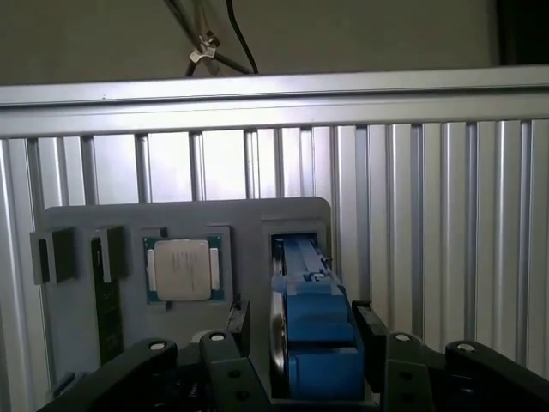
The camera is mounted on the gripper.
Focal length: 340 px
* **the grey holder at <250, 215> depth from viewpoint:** 0.24 m.
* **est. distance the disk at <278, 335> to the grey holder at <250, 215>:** 0.13 m.
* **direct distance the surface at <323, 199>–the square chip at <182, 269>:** 0.11 m.
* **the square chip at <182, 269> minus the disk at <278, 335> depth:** 0.11 m.
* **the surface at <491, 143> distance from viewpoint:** 0.25 m.
